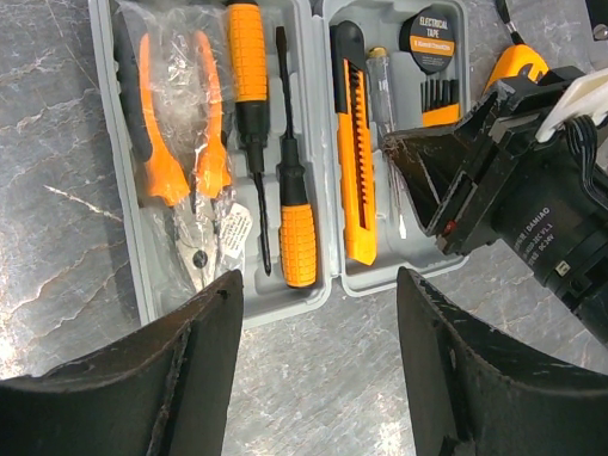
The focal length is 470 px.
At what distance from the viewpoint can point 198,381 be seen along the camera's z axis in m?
0.097

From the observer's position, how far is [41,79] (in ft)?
0.790

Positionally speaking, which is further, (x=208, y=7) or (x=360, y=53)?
(x=360, y=53)

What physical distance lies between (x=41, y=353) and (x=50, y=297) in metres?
0.032

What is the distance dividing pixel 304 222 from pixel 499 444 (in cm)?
23.8

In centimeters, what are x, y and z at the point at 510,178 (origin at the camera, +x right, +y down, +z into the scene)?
(9.6, -2.3, 21.2)

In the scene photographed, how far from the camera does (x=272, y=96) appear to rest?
0.279 m

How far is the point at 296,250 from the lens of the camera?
298 millimetres

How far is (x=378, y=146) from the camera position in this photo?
0.324 metres

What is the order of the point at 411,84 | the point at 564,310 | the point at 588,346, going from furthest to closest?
the point at 588,346 > the point at 564,310 > the point at 411,84

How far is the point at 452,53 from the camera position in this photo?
335mm

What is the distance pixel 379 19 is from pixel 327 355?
0.243 m

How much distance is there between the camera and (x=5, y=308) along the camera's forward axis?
0.250m

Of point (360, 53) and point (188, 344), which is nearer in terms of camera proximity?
point (188, 344)

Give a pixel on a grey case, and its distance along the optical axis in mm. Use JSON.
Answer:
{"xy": [110, 111], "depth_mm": 236}

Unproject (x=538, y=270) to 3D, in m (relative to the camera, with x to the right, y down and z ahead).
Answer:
(0.110, 0.020, 0.214)

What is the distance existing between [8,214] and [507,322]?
410 millimetres

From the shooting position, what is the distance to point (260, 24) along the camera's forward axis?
10.50 inches
